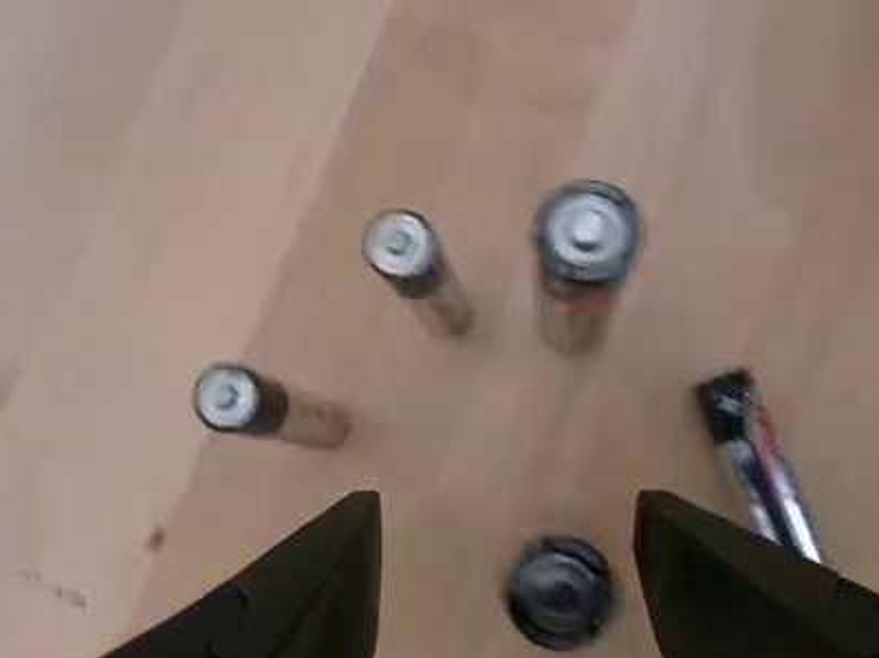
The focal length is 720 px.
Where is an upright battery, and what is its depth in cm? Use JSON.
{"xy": [556, 590], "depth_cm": 8.8}
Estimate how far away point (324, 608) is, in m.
0.075
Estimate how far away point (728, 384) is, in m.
0.127
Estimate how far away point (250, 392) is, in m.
0.103
